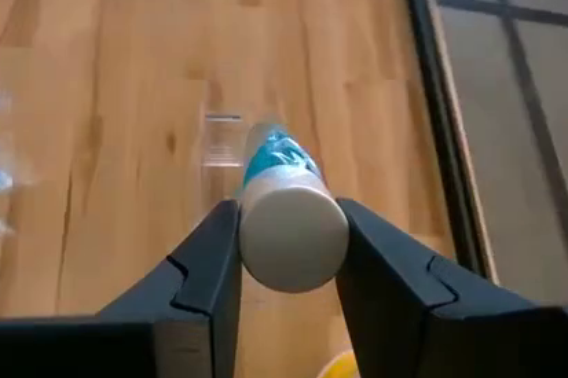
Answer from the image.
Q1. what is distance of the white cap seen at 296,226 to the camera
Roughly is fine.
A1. 4 in

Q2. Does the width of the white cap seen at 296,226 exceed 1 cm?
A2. Yes

